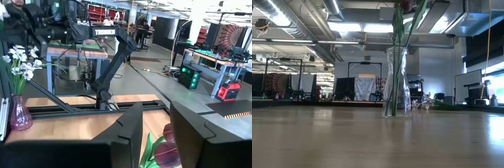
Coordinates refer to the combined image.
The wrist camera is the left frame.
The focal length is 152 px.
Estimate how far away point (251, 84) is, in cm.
451.5
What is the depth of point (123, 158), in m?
0.043
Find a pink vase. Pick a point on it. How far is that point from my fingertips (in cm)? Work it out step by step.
Where the fingertips would meet: at (154, 108), depth ≈ 10.9 cm
Pink vase: at (18, 115), depth ≈ 56.4 cm
Ahead = object depth - fingertip depth = 56.4 - 10.9 = 45.5 cm
Right of the fingertips ≈ -46.8 cm
Down from the fingertips ≈ 10.4 cm
Straight-line distance = sqrt(ahead^2 + right^2 + down^2) = sqrt(45.5^2 + (-46.8)^2 + 10.4^2) = 66.1 cm
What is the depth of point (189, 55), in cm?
388.4
